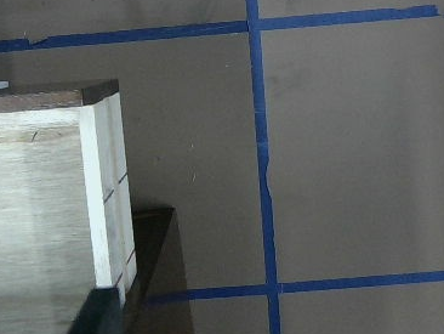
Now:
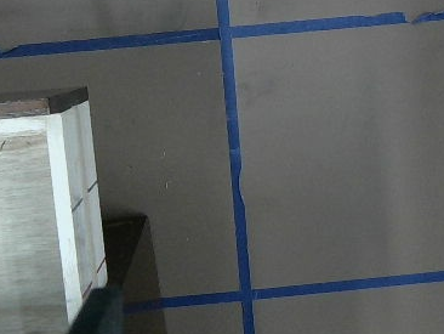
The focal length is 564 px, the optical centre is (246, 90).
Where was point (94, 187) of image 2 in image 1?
[124, 178]
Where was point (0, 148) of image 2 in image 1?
[32, 139]
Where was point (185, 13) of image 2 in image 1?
[213, 6]
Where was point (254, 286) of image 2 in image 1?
[280, 279]
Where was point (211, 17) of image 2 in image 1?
[240, 9]
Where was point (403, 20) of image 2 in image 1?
[435, 12]
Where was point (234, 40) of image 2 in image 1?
[263, 33]
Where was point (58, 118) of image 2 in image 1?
[91, 109]
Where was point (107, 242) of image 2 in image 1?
[136, 233]
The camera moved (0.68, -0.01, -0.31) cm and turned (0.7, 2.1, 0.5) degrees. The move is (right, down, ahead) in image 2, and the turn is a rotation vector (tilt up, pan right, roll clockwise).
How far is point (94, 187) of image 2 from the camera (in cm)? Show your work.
In image 1: (124, 178)
Lens distortion: small
Corrected for the turn = (124, 178) rotated by (-0.7, -2.1, -0.5) degrees = (103, 187)
Shift in x = 103 - 94 = 9 px, too small to triangulate
Estimated depth: about 36.4 cm
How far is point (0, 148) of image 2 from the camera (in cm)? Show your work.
In image 1: (32, 139)
Lens distortion: small
Corrected for the turn = (32, 139) rotated by (-0.7, -2.1, -0.5) degrees = (8, 149)
Shift in x = 8 - 0 = 8 px, too small to triangulate
Estimated depth: about 35.9 cm
